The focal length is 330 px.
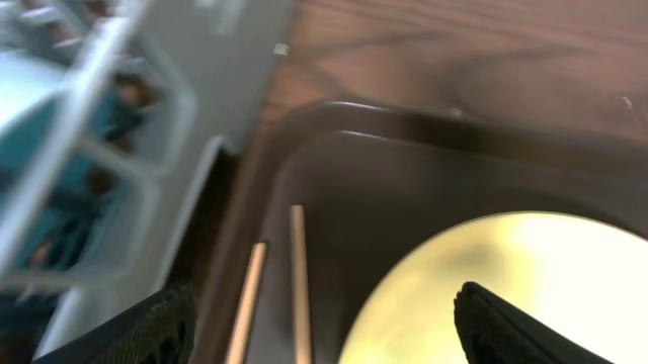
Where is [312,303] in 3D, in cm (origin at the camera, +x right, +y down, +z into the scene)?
(-0.7, 6.1, 16.4)

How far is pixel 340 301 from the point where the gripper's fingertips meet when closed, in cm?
7.4

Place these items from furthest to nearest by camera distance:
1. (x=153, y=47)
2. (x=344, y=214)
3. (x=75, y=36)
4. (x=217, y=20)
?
1. (x=75, y=36)
2. (x=344, y=214)
3. (x=217, y=20)
4. (x=153, y=47)

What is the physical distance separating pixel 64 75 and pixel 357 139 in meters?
0.137

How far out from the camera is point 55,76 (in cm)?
9.4

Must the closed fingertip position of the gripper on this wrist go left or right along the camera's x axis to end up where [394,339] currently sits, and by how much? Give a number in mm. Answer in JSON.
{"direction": "right", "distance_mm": 32}

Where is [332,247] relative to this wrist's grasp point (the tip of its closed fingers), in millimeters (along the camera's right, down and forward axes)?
(4, 0, 78)

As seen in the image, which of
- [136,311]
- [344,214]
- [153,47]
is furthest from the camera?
[344,214]

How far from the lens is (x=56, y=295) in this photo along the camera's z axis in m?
0.102

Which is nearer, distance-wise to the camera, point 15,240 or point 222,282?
point 15,240

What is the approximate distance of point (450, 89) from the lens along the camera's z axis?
20.2 cm

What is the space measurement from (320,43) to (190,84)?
0.110 metres

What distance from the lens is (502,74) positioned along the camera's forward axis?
0.669ft

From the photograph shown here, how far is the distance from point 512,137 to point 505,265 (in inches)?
3.01

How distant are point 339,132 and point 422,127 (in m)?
0.049

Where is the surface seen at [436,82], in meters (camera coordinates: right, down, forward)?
(0.069, -0.063, 0.204)

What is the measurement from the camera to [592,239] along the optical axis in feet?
0.515

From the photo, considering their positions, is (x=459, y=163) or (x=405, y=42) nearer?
(x=459, y=163)

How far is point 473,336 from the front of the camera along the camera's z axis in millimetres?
86

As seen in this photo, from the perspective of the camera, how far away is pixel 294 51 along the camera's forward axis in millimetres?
218

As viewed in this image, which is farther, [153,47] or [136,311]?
[153,47]

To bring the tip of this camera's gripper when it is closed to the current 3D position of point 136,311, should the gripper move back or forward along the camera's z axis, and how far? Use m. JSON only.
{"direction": "back", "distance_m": 0.023}

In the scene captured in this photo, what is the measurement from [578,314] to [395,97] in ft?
0.481

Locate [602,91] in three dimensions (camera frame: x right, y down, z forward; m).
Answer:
(0.167, -0.055, 0.196)

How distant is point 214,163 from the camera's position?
164 millimetres

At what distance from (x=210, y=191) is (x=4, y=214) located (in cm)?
8.9

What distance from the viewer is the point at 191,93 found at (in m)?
0.139
